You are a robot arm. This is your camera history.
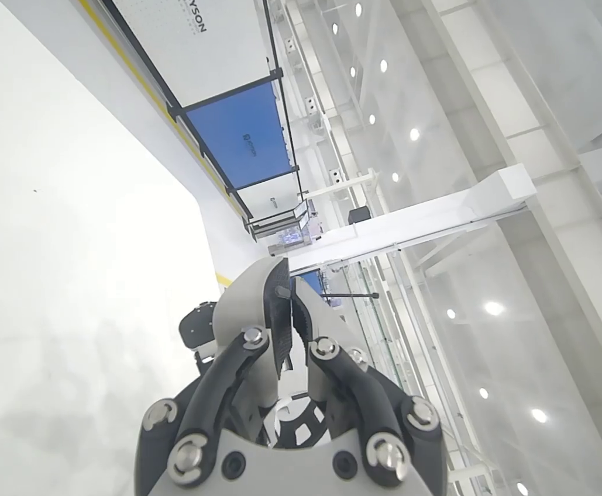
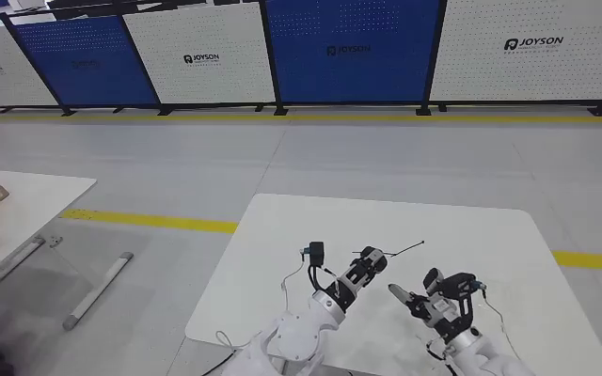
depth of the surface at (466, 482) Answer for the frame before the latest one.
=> 4.16 m
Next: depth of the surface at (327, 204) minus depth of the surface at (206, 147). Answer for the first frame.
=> 2.78 m
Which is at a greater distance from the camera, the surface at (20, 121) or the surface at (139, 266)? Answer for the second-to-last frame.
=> The surface at (139, 266)
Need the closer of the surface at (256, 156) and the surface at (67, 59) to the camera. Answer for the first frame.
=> The surface at (67, 59)
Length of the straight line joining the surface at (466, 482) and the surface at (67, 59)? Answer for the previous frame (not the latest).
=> 6.84 m
